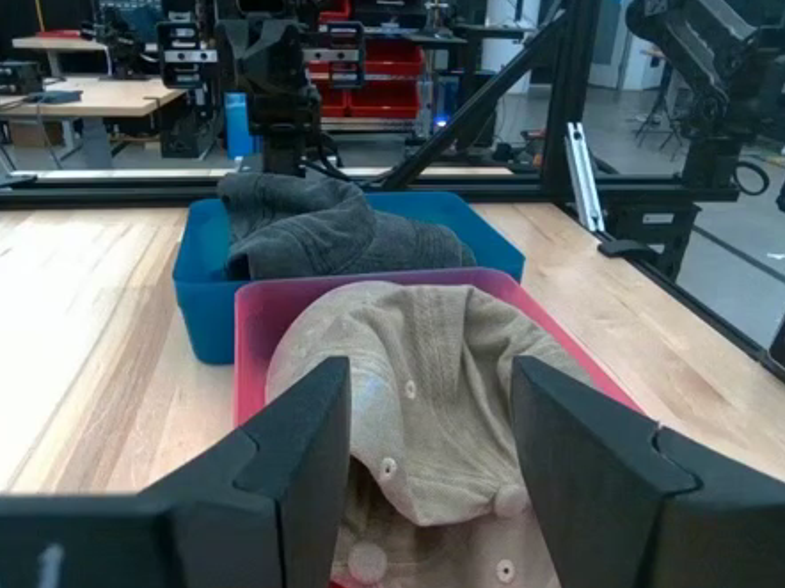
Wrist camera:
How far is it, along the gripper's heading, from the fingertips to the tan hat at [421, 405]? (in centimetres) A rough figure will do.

14

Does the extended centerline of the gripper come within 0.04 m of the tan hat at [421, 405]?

no

